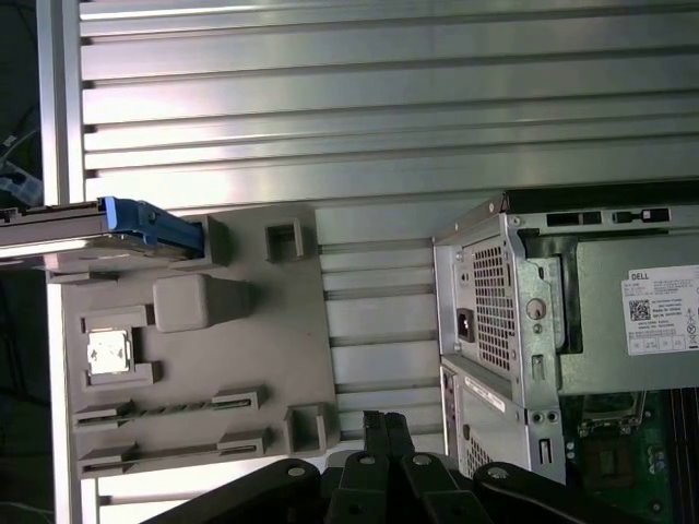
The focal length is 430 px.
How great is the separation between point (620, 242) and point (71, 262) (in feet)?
1.031

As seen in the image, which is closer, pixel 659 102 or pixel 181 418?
pixel 181 418

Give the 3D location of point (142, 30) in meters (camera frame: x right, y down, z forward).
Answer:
(-0.182, -0.209, 0.377)

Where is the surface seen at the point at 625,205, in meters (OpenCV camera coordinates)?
(0.133, -0.030, 0.207)

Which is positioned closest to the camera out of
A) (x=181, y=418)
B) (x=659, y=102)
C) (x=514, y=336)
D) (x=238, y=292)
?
(x=514, y=336)

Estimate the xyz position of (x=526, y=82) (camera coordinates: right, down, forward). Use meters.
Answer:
(0.157, -0.164, 0.379)

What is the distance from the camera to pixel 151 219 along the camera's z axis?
242 mm

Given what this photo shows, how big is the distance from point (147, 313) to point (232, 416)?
0.109 meters

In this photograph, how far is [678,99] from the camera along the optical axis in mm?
382

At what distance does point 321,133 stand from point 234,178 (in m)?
0.085

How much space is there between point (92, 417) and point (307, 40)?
14.24 inches

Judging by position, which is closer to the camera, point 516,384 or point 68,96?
point 516,384

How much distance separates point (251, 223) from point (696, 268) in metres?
0.301

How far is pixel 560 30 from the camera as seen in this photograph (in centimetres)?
38.2

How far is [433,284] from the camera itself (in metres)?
0.371

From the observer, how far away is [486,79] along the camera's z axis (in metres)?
0.379

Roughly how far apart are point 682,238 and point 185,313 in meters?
0.256

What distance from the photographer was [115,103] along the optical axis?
1.227 ft

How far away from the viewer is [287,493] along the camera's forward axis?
0.324 ft

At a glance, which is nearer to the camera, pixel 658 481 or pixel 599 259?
pixel 599 259

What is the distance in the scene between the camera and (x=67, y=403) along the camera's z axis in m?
0.361

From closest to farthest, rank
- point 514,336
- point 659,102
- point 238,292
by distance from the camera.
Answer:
point 514,336, point 238,292, point 659,102

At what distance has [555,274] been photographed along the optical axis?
0.202 m
